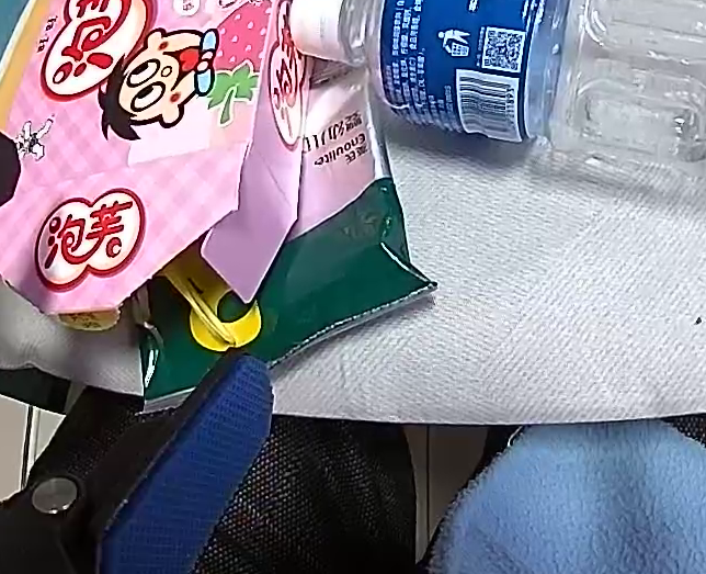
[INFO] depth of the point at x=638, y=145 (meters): 0.18
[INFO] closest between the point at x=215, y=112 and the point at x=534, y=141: point at x=215, y=112
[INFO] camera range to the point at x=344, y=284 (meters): 0.21
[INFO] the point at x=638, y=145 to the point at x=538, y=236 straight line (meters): 0.05
